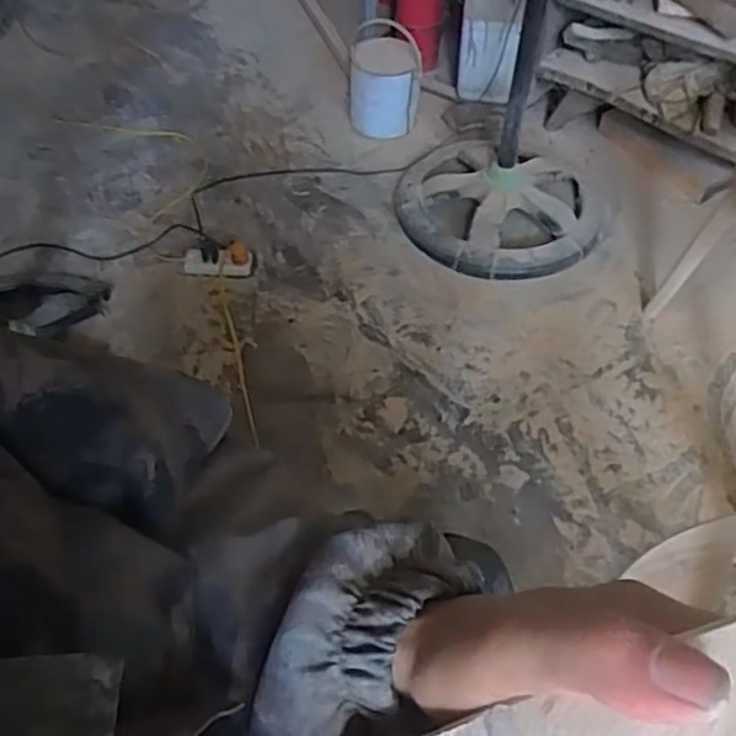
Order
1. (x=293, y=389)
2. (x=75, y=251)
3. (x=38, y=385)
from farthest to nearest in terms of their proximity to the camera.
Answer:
1. (x=75, y=251)
2. (x=293, y=389)
3. (x=38, y=385)

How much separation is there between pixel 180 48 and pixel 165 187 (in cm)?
60.4

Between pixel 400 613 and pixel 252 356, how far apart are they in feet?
3.947

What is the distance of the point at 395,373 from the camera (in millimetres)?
1438

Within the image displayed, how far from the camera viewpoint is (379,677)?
0.872 feet

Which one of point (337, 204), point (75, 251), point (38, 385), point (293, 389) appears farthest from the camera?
point (337, 204)

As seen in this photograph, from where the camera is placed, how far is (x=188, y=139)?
1.809 meters

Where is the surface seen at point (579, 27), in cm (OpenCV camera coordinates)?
(49.4, -79.6, 172.2)

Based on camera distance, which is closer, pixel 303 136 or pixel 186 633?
pixel 186 633

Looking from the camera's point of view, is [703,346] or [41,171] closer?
[703,346]

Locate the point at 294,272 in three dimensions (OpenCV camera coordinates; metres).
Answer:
(-0.157, -0.204, 1.577)

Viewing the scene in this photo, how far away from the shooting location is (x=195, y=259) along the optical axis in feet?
5.063

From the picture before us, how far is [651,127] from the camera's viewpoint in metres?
1.745

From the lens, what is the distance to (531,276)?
5.295 ft

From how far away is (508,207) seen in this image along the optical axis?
1663 millimetres

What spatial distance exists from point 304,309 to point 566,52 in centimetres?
94.6

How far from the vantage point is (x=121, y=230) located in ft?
5.273

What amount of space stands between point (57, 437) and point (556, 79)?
69.88 inches

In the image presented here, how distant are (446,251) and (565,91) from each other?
642 millimetres

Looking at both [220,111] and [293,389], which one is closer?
[293,389]

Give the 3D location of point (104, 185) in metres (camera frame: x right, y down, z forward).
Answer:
(-0.609, -0.422, 1.699)

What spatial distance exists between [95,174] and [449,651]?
1.701 metres

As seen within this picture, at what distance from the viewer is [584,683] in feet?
0.666
